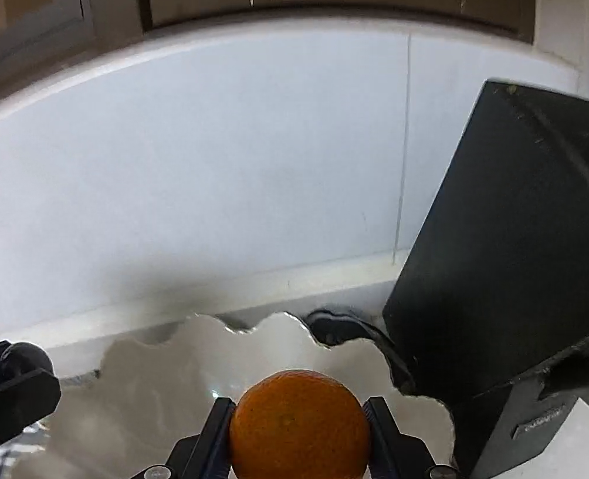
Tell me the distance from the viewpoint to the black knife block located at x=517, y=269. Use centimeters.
I'd estimate 12.4 cm.
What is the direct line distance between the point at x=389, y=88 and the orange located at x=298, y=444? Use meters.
Just about 0.226 m.
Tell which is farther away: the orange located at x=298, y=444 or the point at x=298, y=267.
The point at x=298, y=267 is further away.
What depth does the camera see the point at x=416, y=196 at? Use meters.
That's 0.285 m.
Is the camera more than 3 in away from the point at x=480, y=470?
Yep.
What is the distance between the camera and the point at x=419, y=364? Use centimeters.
23.1 cm.
